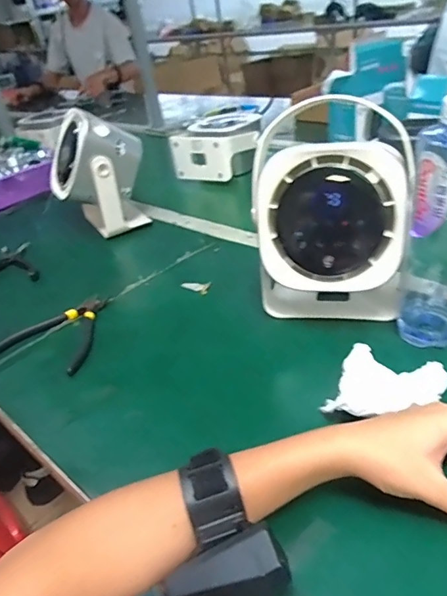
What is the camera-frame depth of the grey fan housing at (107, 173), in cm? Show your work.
Edge pixels: (102, 119), (103, 236)
Actual size across the line of sight ≈ 19.8 cm
Apparent size = √((103 − 102)² + (236 − 119)²) = 117 px
Focal length ≈ 450 px
Distance = focal length × actual size / apparent size = 450 × 19.8 / 117 = 76.2 cm
